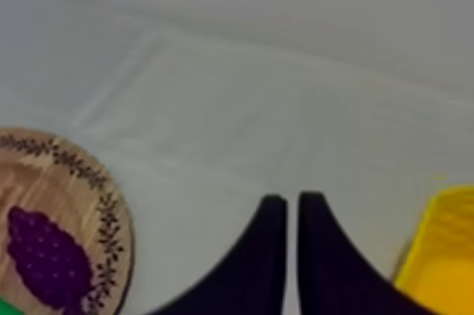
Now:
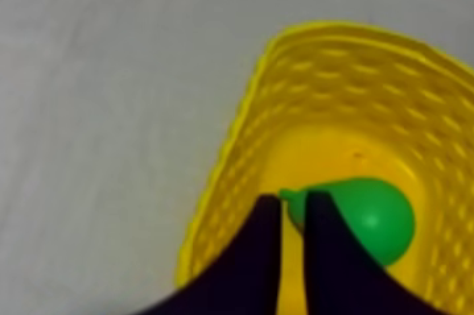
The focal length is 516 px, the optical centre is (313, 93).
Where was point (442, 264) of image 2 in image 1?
out of view
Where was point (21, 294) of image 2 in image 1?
out of view
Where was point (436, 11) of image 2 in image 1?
out of view
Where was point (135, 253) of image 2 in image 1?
out of view
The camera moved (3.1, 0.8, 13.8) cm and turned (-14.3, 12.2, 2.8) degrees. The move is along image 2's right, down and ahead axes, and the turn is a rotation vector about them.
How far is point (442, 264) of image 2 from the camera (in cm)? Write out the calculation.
Match in image 1: out of view, so can't triangulate
Depth ≈ 32.0 cm
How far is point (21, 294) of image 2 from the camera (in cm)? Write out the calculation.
Match in image 1: out of view, so can't triangulate
Depth ≈ 25.3 cm
